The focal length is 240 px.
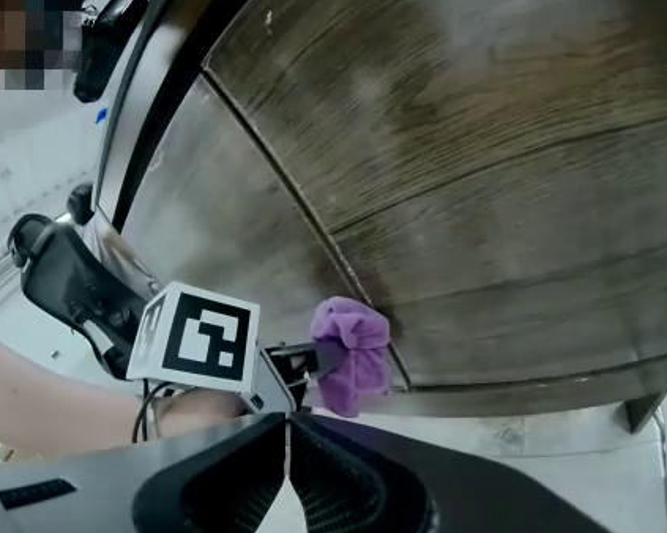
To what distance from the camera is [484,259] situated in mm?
193

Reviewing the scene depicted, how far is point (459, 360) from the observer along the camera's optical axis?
0.261m

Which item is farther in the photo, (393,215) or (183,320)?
(393,215)

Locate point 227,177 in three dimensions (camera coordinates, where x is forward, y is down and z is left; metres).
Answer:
(0.225, -0.095, 0.105)

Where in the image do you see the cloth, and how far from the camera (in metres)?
(350, 350), 0.243 metres

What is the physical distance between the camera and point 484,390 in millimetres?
270

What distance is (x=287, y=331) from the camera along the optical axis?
1.112ft

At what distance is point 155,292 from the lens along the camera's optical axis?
910 millimetres

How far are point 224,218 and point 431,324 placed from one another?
25.8 centimetres

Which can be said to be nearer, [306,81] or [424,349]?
[306,81]

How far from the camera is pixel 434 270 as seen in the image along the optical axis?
0.214 metres

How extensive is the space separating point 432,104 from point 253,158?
153 mm

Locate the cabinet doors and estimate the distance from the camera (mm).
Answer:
[492, 161], 153 mm

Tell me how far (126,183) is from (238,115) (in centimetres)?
24.2

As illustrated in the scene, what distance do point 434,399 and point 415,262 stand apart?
227 mm

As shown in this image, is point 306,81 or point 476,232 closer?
point 306,81

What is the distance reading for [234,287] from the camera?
0.322 metres

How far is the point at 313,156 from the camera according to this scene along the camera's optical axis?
0.631 feet

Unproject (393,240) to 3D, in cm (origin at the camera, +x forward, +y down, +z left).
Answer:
(21.3, -2.3, -5.3)
